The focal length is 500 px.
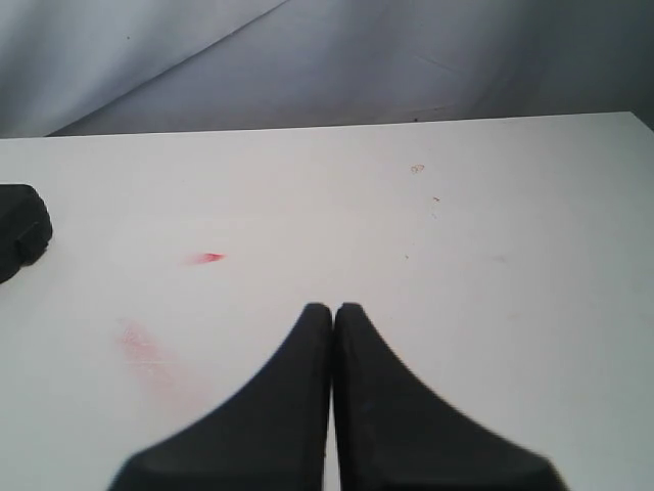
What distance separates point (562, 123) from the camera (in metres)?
0.64

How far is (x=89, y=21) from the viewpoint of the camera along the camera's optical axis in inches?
35.70

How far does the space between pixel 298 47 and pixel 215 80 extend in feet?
0.57

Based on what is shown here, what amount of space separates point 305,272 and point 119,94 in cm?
73.2

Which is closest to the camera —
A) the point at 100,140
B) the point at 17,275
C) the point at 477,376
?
the point at 477,376

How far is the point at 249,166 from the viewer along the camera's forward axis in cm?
60.5

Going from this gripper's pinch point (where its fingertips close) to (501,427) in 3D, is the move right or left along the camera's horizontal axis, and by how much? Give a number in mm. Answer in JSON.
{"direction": "right", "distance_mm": 103}

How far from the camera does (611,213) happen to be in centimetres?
47.3

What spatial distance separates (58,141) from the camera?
2.317 ft

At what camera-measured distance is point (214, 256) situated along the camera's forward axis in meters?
0.46

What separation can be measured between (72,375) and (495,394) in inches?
11.32

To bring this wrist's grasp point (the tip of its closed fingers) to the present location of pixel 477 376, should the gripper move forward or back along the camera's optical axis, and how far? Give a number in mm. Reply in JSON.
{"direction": "forward", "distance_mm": 213}

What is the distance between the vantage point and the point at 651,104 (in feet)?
3.04

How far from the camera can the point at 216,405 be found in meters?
0.33

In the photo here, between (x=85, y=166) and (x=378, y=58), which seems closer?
(x=85, y=166)

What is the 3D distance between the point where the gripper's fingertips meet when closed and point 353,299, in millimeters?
283

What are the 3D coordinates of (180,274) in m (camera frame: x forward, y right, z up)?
(0.442, -0.128, -0.044)

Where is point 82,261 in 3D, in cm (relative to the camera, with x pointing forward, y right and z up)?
(46.8, -22.5, -3.4)

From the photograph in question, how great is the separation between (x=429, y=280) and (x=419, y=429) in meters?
0.36

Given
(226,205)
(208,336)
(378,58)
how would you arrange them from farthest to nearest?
(378,58) > (226,205) > (208,336)

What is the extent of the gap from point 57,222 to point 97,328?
0.613ft

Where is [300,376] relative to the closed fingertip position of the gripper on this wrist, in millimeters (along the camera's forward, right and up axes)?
(-38, -6, 9)

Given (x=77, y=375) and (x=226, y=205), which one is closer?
(x=77, y=375)

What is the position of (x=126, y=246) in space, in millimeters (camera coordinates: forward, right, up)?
(484, -191, -20)

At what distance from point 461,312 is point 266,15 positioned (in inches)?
27.57

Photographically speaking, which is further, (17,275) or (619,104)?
(619,104)

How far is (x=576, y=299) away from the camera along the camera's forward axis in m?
0.39
